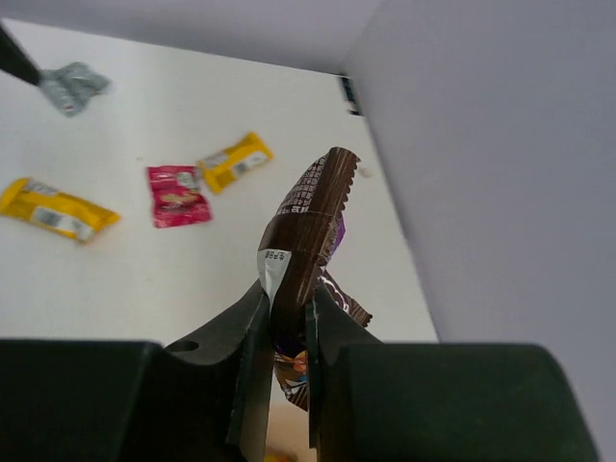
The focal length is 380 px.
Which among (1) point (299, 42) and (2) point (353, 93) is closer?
(1) point (299, 42)

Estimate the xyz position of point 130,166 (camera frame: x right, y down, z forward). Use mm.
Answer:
(-280, -110, 589)

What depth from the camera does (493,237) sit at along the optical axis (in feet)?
2.039

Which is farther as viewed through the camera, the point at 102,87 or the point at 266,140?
the point at 266,140

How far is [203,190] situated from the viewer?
24.68 inches

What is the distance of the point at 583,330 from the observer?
0.510 metres

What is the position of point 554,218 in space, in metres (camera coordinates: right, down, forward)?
(0.353, -0.027, 0.535)

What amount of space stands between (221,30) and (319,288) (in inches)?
31.01

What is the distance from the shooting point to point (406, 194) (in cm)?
78.5

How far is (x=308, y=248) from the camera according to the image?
0.118m

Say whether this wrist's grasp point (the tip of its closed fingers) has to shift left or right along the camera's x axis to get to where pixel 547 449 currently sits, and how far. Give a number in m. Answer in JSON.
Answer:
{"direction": "right", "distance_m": 0.025}

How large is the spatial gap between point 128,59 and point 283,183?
351 mm

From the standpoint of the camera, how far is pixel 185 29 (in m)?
0.731

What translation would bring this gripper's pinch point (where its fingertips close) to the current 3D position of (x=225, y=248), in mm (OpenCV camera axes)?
(-126, 3, 457)

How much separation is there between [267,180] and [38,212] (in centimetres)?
35.1

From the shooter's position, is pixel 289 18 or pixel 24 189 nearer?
pixel 24 189

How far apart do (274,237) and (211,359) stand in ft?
0.217

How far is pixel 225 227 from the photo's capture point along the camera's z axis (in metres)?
0.620

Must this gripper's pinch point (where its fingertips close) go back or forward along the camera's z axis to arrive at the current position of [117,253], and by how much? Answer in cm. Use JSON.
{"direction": "forward", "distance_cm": 38.2}

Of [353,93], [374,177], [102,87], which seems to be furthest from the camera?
[353,93]

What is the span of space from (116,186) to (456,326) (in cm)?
62.9

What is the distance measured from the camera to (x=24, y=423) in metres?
0.030

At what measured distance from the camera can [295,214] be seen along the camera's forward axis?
125 millimetres

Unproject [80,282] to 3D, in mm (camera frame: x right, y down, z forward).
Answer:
(-304, 61, 498)

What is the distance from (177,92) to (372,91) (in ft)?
1.394

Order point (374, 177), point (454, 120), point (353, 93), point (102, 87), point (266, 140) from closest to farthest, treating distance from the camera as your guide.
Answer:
point (102, 87)
point (454, 120)
point (266, 140)
point (374, 177)
point (353, 93)

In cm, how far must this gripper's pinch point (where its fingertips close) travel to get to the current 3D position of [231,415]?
9.1
